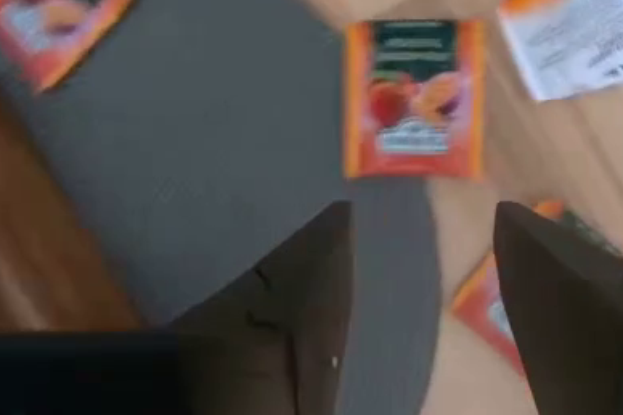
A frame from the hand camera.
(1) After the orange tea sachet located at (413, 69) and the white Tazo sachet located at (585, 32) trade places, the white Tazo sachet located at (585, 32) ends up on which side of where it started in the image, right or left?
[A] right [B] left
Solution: B
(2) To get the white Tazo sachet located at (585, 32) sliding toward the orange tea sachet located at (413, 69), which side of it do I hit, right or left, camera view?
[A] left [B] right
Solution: B
